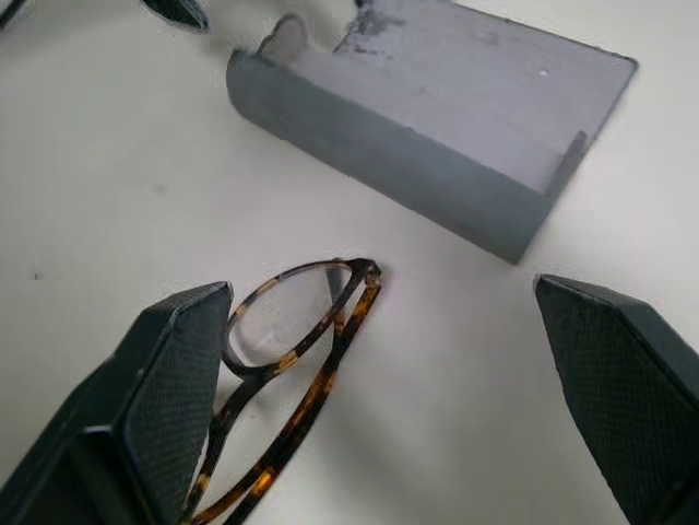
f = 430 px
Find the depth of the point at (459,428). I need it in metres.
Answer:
The depth is 0.137 metres.
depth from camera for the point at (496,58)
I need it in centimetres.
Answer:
23.7 centimetres from the camera.
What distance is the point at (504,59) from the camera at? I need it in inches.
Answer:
9.3 inches, roughly.
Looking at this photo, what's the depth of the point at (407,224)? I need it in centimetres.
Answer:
I'd say 18.5 centimetres.
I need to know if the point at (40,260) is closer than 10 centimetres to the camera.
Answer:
no
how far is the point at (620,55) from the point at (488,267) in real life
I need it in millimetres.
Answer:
I get 158 millimetres.
